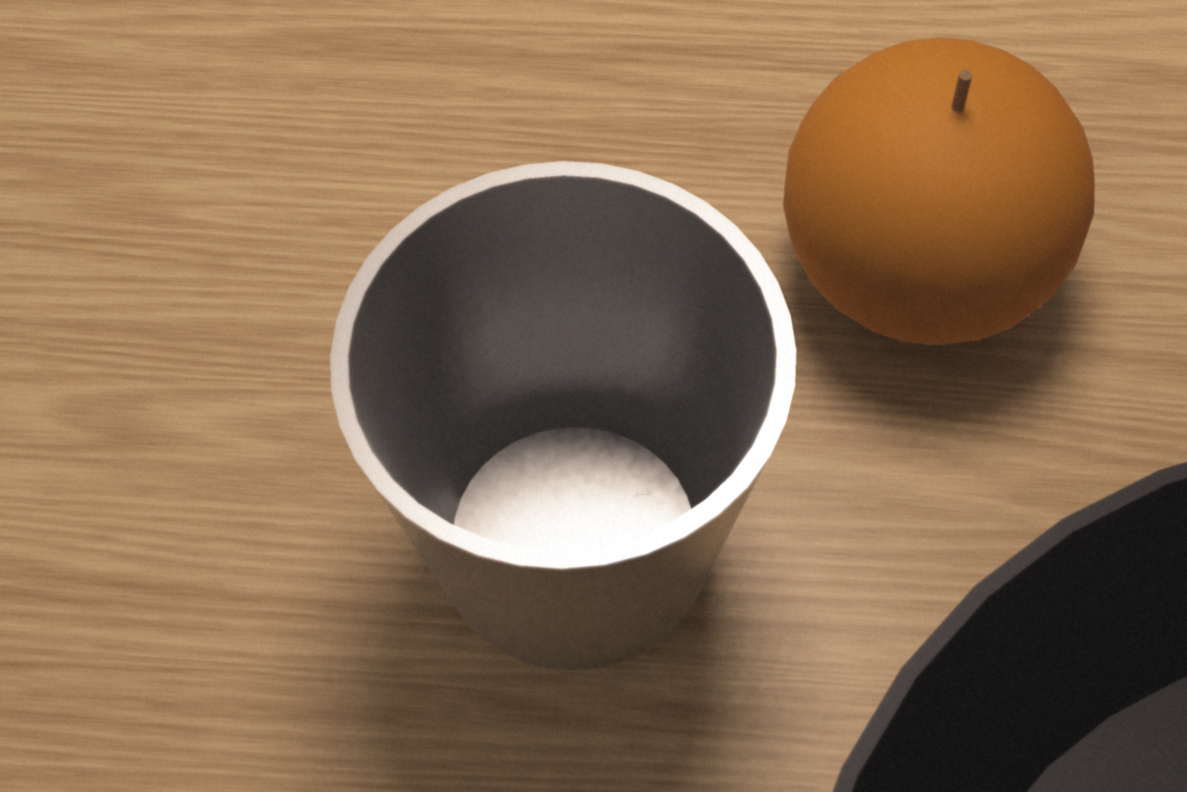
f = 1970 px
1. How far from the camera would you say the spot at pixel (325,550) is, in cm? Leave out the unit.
40.2
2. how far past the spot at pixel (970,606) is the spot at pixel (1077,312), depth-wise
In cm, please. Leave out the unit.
8.0
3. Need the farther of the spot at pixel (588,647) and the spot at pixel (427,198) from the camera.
spot at pixel (427,198)
